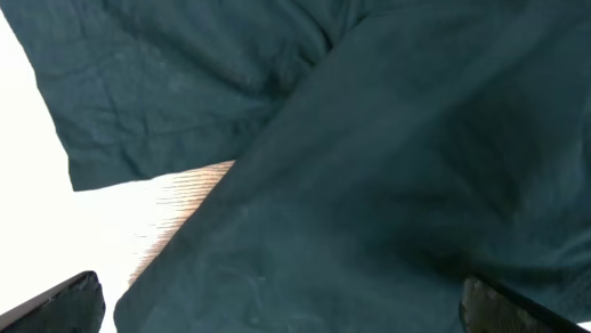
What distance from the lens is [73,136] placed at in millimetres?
239

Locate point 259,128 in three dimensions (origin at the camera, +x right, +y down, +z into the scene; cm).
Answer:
(-2.5, -2.7, 25.7)

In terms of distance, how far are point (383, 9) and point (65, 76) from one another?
21.6cm

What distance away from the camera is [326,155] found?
0.27 metres

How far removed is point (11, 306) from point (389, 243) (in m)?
0.28

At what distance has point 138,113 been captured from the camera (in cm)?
24.3

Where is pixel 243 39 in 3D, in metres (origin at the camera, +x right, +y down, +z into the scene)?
(-0.035, -0.084, 0.243)

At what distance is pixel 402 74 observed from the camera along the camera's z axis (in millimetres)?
263

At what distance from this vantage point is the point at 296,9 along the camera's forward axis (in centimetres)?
24.4

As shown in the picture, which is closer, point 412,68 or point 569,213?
point 412,68

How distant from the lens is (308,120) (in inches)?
10.15

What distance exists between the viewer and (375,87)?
0.858ft

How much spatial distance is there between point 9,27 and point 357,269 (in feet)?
0.94

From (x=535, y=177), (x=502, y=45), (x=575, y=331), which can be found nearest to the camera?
(x=575, y=331)

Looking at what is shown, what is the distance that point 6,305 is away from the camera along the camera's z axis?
0.25 meters

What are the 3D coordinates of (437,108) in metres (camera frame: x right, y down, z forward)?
(0.103, -0.042, 0.271)

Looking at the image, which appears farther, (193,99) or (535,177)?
(535,177)

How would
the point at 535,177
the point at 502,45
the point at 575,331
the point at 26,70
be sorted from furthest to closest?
the point at 535,177
the point at 502,45
the point at 26,70
the point at 575,331

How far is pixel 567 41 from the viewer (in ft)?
0.90

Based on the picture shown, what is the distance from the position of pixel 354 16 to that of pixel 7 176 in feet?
0.84

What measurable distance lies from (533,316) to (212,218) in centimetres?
21.0

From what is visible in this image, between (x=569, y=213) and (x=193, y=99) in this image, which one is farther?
(x=569, y=213)

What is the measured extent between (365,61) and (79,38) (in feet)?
0.62
